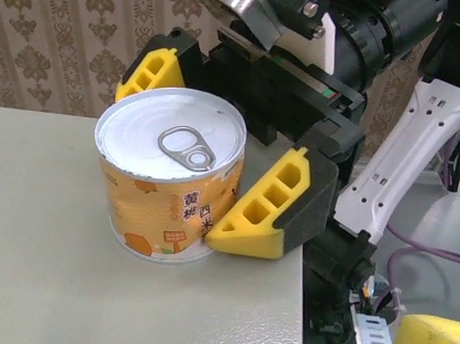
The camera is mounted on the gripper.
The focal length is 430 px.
Do you know how wide the yellow can at (171,145) is?
A. 1.8 inches B. 0.9 inches C. 1.3 inches D. 2.5 inches
D
What's the distance to the yellow can at (171,145) from the camera position?
A. 16.2 inches B. 7.9 inches C. 3.9 inches
B
What length does the yellow can at (171,145) have?
A. 2.2 inches B. 3.6 inches
B
